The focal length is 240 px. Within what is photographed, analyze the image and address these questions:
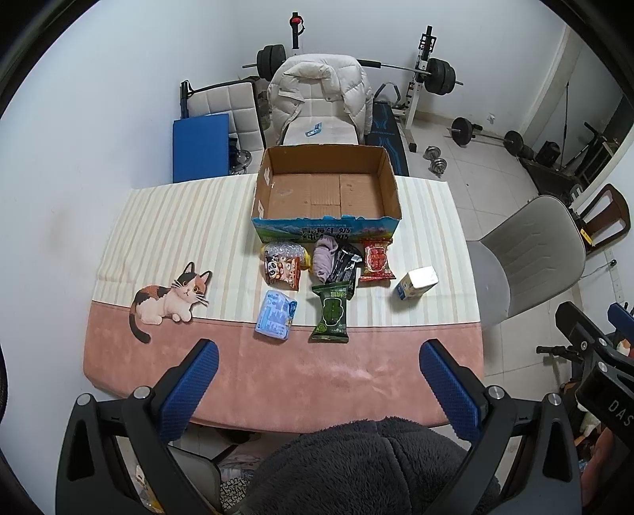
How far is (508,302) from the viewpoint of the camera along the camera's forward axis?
806 mm

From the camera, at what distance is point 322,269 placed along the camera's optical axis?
1.771 ft

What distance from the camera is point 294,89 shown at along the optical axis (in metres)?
1.110

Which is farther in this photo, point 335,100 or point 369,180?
point 335,100

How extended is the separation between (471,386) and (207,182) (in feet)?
2.713

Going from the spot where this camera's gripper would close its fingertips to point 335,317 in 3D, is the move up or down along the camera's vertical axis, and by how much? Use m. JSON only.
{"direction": "down", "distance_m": 0.066}

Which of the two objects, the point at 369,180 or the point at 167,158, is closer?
the point at 369,180

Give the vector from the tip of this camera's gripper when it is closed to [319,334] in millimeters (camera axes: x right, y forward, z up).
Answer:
(6, 373, -106)

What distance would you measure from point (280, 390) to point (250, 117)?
46.19 inches

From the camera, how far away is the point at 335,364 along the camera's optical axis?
1.609 ft

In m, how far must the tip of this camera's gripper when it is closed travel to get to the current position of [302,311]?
0.413

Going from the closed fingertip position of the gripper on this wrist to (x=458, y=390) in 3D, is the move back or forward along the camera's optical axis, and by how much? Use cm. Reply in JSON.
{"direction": "back", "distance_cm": 5.5}

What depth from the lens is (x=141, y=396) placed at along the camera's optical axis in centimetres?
6.6

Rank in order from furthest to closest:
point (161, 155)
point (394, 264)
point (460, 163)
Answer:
point (460, 163), point (161, 155), point (394, 264)

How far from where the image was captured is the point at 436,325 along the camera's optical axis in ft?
1.695

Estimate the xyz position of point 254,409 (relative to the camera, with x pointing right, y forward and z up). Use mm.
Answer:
(-135, 449, -303)

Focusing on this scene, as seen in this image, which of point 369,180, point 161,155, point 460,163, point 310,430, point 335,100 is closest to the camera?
point 310,430

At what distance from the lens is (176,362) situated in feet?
1.585

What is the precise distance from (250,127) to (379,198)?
2.750 ft

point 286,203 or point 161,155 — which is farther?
point 161,155

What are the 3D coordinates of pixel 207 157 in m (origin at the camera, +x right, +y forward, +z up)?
(-0.523, 0.983, 0.525)

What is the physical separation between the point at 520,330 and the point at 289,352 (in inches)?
60.19

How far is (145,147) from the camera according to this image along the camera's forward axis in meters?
0.731

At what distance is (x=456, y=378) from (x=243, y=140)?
1347 mm

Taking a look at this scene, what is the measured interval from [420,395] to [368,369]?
0.139 meters

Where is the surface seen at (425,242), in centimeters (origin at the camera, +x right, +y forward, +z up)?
(28.8, 60.3, 7.1)

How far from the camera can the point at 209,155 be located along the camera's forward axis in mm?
981
